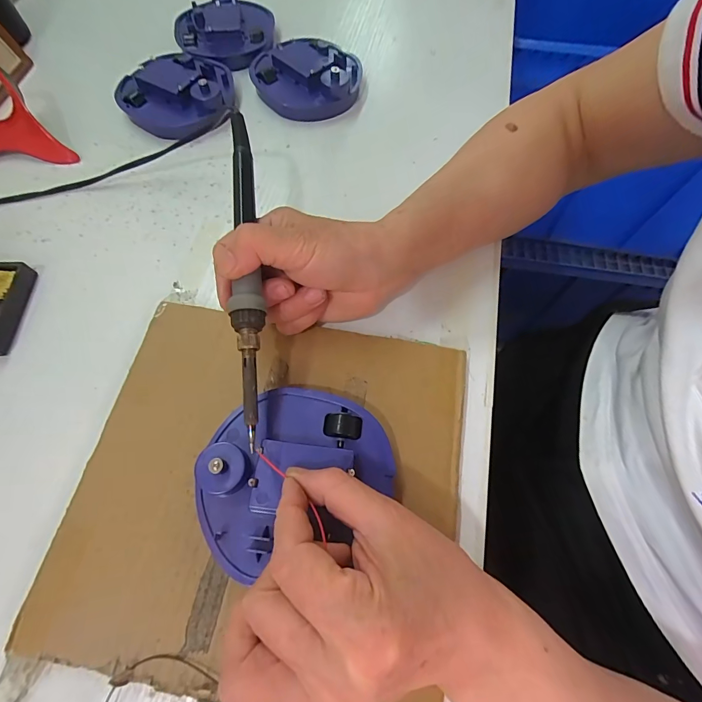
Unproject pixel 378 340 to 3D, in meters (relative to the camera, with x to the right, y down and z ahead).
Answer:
(0.019, -0.008, 0.274)

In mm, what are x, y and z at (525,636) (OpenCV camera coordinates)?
(77, 126, 169)

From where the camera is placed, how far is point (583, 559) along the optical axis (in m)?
0.328

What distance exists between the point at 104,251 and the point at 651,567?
46.9 centimetres

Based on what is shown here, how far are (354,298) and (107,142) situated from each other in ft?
0.993

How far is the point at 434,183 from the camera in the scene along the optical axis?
27.1 cm

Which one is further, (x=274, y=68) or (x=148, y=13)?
(x=148, y=13)

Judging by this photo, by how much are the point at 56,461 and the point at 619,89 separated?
0.445 m

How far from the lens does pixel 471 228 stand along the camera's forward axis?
0.274m

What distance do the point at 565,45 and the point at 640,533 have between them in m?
0.564

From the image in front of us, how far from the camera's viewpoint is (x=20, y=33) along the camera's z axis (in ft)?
1.359

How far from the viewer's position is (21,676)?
19.3 centimetres

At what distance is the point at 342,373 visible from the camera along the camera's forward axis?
0.260 m

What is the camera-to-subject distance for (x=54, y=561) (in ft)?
0.690

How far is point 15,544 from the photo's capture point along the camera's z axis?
215mm

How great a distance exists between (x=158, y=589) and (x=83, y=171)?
35.3 cm

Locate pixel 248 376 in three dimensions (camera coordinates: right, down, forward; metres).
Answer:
(-0.058, 0.014, 0.213)

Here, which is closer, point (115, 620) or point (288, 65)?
point (115, 620)

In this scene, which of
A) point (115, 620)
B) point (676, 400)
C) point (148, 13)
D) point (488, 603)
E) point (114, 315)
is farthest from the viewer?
point (148, 13)

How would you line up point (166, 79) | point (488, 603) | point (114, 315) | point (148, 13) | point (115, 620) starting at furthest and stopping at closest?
point (148, 13) > point (166, 79) > point (114, 315) > point (115, 620) > point (488, 603)

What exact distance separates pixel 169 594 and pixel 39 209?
32.8 cm

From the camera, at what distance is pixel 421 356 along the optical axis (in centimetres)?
26.6

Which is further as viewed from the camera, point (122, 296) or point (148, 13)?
point (148, 13)
